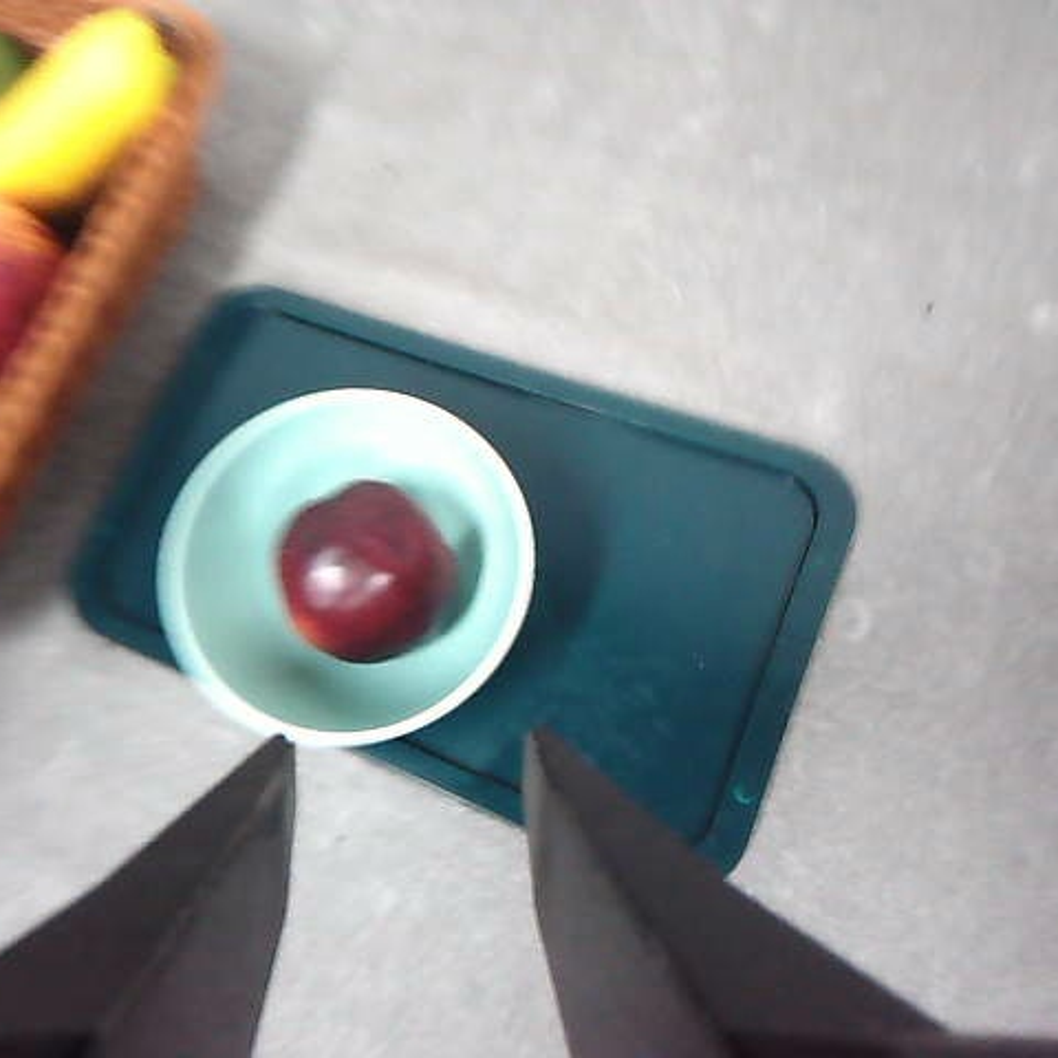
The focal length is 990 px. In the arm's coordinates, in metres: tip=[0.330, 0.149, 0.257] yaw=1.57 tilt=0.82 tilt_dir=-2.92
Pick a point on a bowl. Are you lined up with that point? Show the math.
Bowl: pixel (212, 618)
Spot straight below the gripper: (558, 898)
Offset right in the picture ≈ -0.106 m
Offset up in the picture ≈ 0.085 m
Picture right, in the arm's axes = (cos(yaw), sin(yaw)) = (cos(1.57), sin(1.57)) = (0.001, 1.000)
Picture up, in the arm's axes = (-sin(yaw), cos(yaw)) = (-1.000, 0.001)
Move = offset right · picture right + offset up · picture up = -0.106 · (0.001, 1.000) + 0.085 · (-1.000, 0.001) = (-0.085, -0.106) m
Goal = tip + move = (0.330, 0.149) + (-0.085, -0.106) = (0.245, 0.043) m
Distance to move = √((-0.085)² + (-0.106)²) = 0.136 m
Lined up (within 0.02 m)? 0.136 ≥ 0.02, so no
